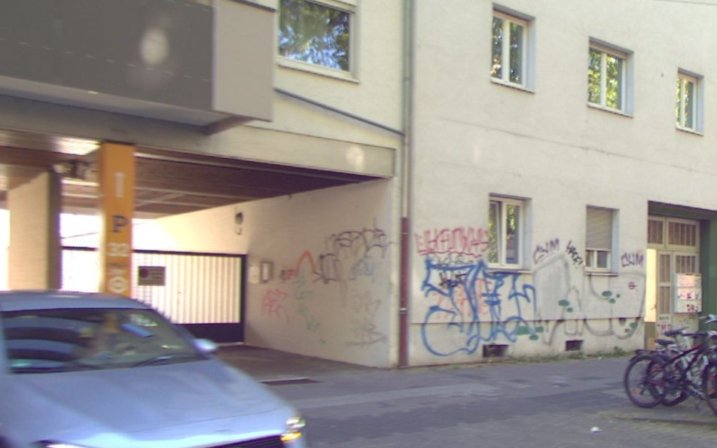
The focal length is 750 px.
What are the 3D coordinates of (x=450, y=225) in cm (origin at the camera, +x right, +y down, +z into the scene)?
(164, 2, 1324)

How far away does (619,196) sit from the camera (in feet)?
52.3

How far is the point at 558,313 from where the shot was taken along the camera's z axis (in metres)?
14.7

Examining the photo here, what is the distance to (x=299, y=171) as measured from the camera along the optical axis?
1285 cm

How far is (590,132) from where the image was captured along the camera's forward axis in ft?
50.6

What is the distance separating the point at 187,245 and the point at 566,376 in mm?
11870

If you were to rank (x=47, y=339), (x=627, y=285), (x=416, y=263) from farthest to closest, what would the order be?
(x=627, y=285) → (x=416, y=263) → (x=47, y=339)

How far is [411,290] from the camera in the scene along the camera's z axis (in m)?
12.8

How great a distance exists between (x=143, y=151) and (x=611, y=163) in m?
9.63

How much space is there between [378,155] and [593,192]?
5.37 m

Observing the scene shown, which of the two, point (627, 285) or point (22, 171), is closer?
point (22, 171)

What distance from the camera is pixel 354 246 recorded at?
13697 mm

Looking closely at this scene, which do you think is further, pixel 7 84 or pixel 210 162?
pixel 210 162

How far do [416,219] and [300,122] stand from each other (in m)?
2.52

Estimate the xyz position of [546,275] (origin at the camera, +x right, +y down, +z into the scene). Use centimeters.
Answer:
(373, 98, 1448)

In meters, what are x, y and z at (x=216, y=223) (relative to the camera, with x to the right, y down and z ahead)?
(-3.41, 0.01, 18.95)

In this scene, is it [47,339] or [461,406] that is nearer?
[47,339]

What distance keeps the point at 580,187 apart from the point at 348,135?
5.54 m

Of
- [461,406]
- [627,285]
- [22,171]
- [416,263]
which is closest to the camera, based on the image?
[461,406]

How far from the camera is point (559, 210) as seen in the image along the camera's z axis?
14805 mm

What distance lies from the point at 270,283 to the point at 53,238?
443 centimetres

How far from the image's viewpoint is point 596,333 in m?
15.4

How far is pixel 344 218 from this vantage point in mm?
14074
